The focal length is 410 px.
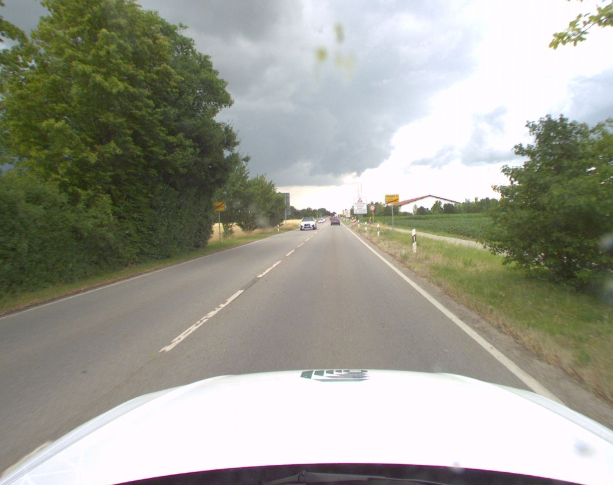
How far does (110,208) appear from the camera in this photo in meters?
13.0

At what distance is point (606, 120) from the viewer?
5636mm

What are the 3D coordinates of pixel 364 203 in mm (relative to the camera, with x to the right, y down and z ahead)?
(8767, -5881, 60710)

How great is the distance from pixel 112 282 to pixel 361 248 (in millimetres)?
11884

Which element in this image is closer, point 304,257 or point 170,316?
point 170,316

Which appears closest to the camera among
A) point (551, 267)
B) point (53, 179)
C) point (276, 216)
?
point (551, 267)

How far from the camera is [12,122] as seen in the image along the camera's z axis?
469 inches

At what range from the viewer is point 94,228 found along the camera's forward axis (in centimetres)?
1268

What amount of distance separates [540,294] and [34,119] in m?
14.0

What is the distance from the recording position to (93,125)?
1334 centimetres

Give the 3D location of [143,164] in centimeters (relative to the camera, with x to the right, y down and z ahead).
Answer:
(-581, -279, 1486)

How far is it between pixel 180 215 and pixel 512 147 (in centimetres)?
1616

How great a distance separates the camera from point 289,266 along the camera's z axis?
1329 centimetres

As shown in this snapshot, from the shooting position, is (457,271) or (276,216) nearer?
(457,271)

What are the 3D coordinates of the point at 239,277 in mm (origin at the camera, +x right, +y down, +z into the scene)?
(-1759, 893, 11119)

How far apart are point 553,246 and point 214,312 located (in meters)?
6.08

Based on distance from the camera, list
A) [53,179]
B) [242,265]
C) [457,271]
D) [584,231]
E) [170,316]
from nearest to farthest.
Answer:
[584,231] < [170,316] < [457,271] < [53,179] < [242,265]

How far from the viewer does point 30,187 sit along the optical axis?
35.4ft

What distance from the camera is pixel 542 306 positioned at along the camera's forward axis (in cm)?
595

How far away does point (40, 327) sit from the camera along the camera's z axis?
6603 millimetres

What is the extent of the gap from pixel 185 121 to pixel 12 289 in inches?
358

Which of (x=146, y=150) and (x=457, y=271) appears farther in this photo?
(x=146, y=150)

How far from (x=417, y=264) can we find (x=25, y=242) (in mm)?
10100
